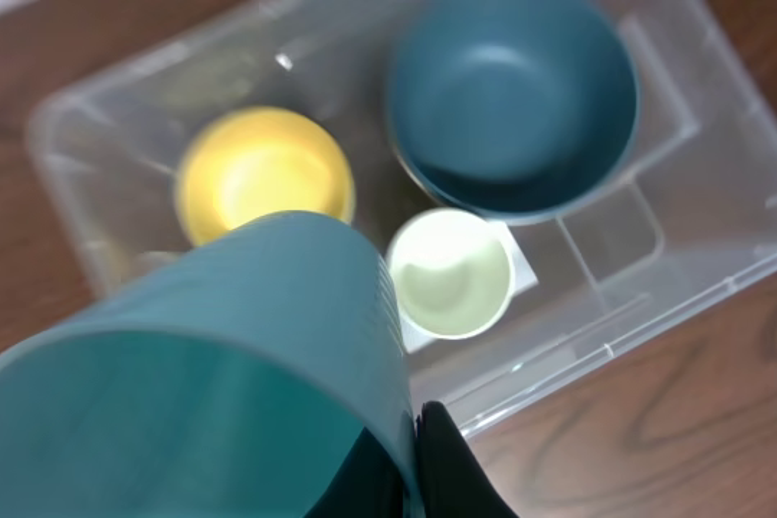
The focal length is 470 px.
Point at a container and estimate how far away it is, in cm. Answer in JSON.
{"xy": [705, 216], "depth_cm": 40.2}
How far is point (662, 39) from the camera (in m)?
0.294
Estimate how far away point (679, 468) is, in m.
0.379
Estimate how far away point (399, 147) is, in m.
0.305
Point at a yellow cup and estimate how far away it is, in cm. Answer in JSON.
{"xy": [264, 166], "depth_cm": 37.2}
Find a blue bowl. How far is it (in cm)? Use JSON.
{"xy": [514, 88], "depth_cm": 36.7}
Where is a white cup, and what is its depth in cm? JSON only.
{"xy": [449, 258], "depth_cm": 35.0}
